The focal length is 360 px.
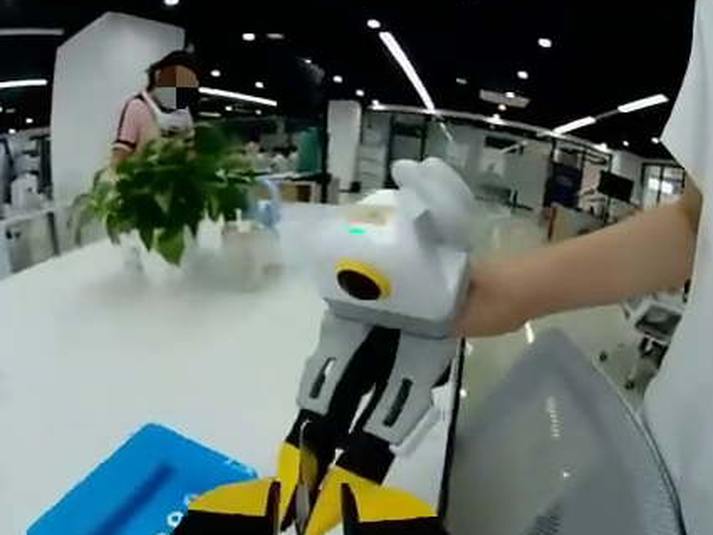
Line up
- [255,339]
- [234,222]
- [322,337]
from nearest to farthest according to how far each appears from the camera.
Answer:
[322,337], [255,339], [234,222]

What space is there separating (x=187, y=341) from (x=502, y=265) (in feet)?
1.509

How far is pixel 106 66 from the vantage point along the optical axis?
214.5 centimetres

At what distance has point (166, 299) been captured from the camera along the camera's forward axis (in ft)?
2.025

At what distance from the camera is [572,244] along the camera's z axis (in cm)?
22.0

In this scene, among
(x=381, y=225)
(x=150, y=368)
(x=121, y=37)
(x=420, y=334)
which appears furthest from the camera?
(x=121, y=37)

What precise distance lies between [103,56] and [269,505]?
3.499 meters

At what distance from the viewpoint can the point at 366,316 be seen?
0.623 feet

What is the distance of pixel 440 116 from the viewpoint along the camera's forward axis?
507.3 cm

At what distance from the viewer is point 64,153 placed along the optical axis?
7.424 ft

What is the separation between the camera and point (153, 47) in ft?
8.103

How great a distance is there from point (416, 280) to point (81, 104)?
3.433 m

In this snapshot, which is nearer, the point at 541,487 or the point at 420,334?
the point at 420,334

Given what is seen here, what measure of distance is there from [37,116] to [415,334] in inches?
190.64

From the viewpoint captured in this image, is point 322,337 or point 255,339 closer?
point 322,337

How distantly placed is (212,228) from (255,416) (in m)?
0.944

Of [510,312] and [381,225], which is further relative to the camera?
[510,312]

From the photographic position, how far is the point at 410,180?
164 mm

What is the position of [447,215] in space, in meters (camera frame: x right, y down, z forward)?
(0.041, -0.024, 0.156)

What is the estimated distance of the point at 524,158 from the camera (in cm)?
500.2

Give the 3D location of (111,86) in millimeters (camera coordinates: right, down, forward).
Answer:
(-2043, -1685, 2254)

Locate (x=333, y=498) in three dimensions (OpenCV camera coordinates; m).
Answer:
(-0.009, 0.110, 0.144)

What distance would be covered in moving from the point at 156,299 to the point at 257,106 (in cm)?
488.8
